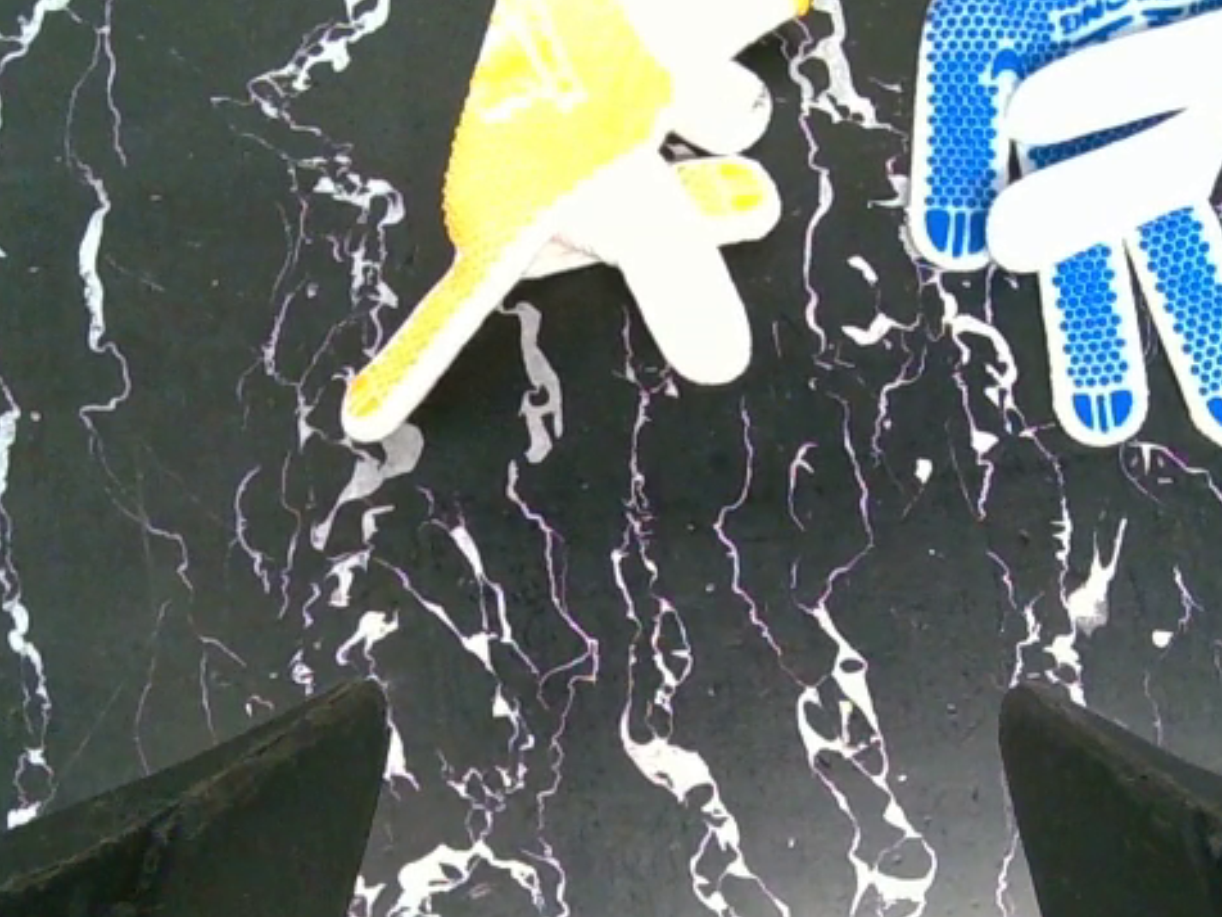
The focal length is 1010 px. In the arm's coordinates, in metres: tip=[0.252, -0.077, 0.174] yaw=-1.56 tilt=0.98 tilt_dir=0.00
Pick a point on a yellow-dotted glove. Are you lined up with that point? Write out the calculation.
Yellow-dotted glove: at (609, 50)
Where the gripper would land if lowered vertically: (686, 698)
Error right in the image ≈ -0.025 m
Error up in the image ≈ 0.193 m
Image right, in the arm's axes = (cos(yaw), sin(yaw)) = (cos(-1.56), sin(-1.56)) = (0.011, -1.000)
Image up, in the arm's axes = (-sin(yaw), cos(yaw)) = (1.000, 0.011)
Move = error right × image right + error up × image up = -0.025 × (0.011, -1.000) + 0.193 × (1.000, 0.011) = (0.193, 0.027) m
Goal = tip + move = (0.252, -0.077) + (0.193, 0.027) = (0.445, -0.050) m
Distance to move = √(0.193² + 0.027²) = 0.195 m
Lined up (within 0.02 m)? 0.195 ≥ 0.02, so no
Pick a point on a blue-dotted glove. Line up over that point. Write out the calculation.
Blue-dotted glove: at (1102, 70)
Where the gripper would land if lowered vertically: (686, 698)
Error right in the image ≈ 0.125 m
Error up in the image ≈ 0.192 m
Image right, in the arm's axes = (cos(yaw), sin(yaw)) = (cos(-1.56), sin(-1.56)) = (0.011, -1.000)
Image up, in the arm's axes = (-sin(yaw), cos(yaw)) = (1.000, 0.011)
Move = error right × image right + error up × image up = 0.125 × (0.011, -1.000) + 0.192 × (1.000, 0.011) = (0.193, -0.123) m
Goal = tip + move = (0.252, -0.077) + (0.193, -0.123) = (0.445, -0.200) m
Distance to move = √(0.193² + (-0.123)²) = 0.229 m
Lined up already (within 0.02 m)? 0.229 ≥ 0.02, so no
